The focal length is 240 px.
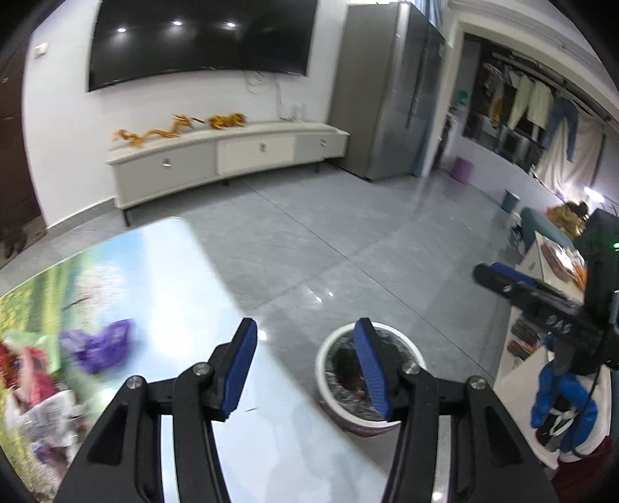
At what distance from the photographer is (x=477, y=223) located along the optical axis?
5.953 ft

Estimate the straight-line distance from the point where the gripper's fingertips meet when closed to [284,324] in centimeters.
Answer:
69.1

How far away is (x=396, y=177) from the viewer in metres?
2.235

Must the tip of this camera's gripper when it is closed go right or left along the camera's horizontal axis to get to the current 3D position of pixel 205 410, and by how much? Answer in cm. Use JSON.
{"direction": "left", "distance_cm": 3.3}

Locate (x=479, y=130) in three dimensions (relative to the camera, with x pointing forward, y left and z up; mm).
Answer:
(2605, -2759, 2084)

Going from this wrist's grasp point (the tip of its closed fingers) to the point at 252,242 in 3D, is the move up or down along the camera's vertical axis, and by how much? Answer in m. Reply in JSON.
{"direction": "up", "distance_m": 0.124}

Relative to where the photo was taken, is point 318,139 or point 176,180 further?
point 318,139

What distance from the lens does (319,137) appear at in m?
1.668

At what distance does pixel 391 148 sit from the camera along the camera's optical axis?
1841 mm

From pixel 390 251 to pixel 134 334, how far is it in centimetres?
119.9

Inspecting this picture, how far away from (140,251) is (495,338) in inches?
52.99

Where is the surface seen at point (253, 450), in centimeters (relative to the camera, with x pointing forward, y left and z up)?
(15.7, 4.6, -16.8)

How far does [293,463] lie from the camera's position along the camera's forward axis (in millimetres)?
153

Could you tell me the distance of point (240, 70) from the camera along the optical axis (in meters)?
1.172

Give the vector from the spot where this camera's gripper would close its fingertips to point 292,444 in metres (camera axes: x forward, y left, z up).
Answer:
(0.037, 0.012, -0.131)

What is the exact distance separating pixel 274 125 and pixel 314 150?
0.380 metres

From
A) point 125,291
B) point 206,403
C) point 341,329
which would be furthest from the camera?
point 341,329

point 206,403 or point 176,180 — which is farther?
point 176,180

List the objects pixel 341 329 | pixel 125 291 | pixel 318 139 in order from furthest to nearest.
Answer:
pixel 318 139, pixel 341 329, pixel 125 291

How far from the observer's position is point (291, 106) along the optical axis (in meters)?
1.633

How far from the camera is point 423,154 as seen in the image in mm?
2267

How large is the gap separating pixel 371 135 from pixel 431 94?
0.978m

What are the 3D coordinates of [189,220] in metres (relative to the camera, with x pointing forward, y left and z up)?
(1.164, 0.628, 0.216)

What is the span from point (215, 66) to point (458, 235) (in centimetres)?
204.4

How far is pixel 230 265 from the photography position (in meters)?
0.969

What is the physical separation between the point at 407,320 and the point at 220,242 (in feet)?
2.938

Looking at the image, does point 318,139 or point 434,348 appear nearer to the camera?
point 434,348
